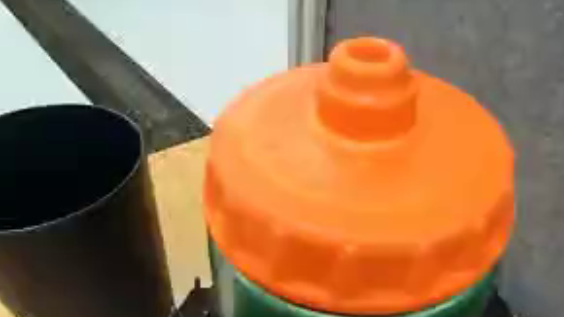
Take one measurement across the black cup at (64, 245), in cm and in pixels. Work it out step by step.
Actual span ≈ 8.7 cm
Endpoints: (2, 301), (147, 171)
Span in the image = √((147 − 2)² + (301 − 171)²) = 195 px
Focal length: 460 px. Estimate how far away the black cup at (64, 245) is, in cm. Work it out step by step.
Distance = focal length × actual span ÷ span in the image = 460 × 8.7 ÷ 195 = 20.5 cm
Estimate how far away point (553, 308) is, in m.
0.36
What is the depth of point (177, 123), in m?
1.70
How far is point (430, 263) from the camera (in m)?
0.07
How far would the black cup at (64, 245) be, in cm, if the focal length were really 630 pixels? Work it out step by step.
Distance = focal length × actual span ÷ span in the image = 630 × 8.7 ÷ 195 = 28.1 cm
